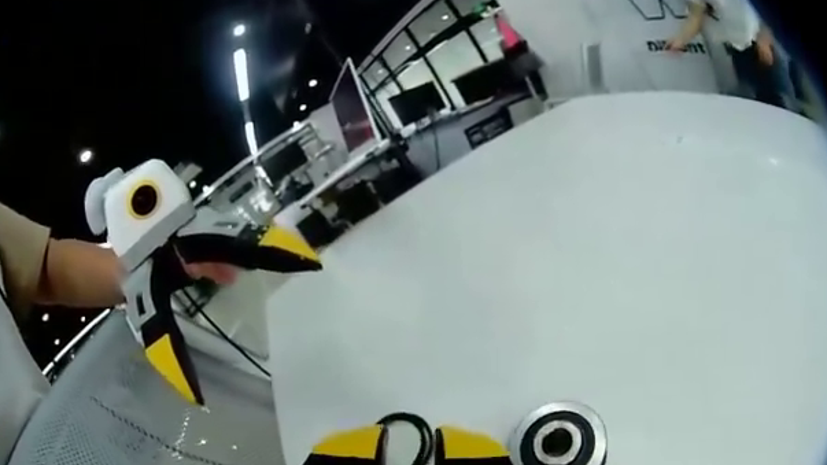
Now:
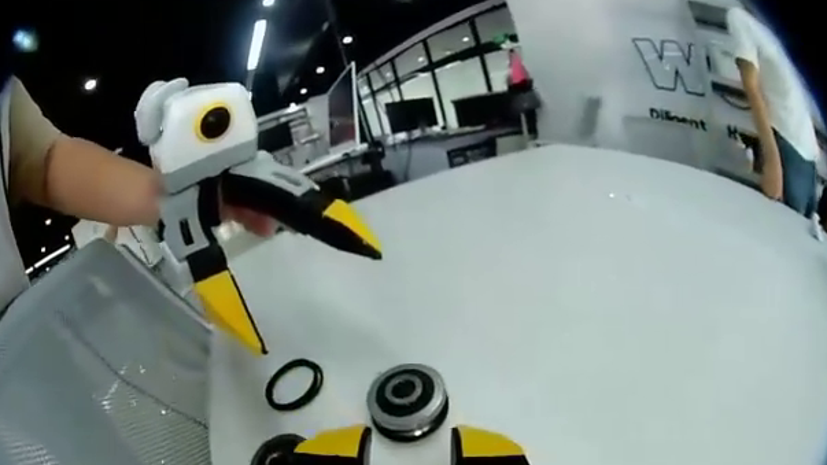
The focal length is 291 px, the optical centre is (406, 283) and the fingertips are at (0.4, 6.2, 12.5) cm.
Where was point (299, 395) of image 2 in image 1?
[411, 462]
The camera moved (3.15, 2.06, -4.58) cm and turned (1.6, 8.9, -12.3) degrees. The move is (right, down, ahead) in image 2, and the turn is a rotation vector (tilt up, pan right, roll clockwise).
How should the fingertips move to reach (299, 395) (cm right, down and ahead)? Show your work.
Match in image 1: (411, 462)
Lens distortion: too large to triangulate
Depth ≈ 17.9 cm
Right of the camera ≈ -7.3 cm
Down from the camera ≈ 7.7 cm
Offset = (right, down, depth) - fingertips = (-7.3, 7.7, 17.9) - (0.4, 6.2, 12.5) = (-7.7, 1.5, 5.4) cm
Between the fingers? no
